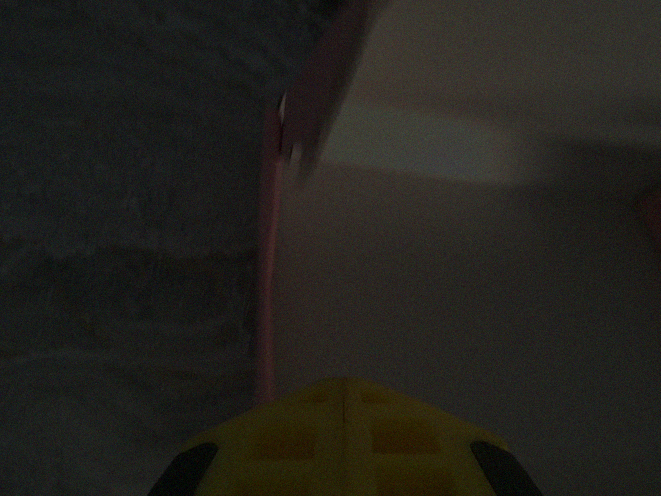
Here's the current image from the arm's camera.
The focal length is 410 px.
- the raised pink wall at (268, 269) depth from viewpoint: 138 mm.
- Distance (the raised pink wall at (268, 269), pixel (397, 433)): 79 mm.
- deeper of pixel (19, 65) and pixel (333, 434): Pixel (19, 65).
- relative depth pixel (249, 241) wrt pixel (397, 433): 80 mm.
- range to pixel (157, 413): 121 mm.
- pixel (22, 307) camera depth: 123 mm.
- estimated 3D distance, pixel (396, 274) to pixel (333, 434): 75 mm.
